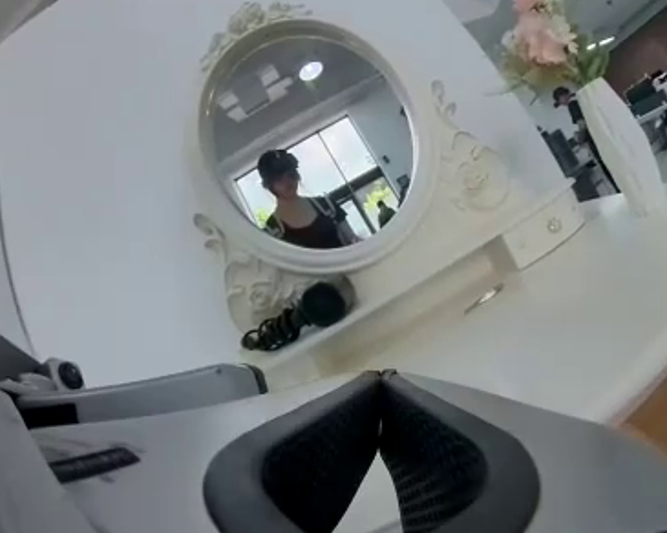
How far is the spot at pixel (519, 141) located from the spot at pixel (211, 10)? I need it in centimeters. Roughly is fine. 87 cm
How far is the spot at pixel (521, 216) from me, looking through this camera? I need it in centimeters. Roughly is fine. 38 cm
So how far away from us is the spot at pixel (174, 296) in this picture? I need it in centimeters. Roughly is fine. 59 cm
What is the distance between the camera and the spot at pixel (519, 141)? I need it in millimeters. 487 mm
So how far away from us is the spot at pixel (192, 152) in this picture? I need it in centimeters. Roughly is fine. 56 cm
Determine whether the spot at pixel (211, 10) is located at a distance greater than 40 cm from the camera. yes
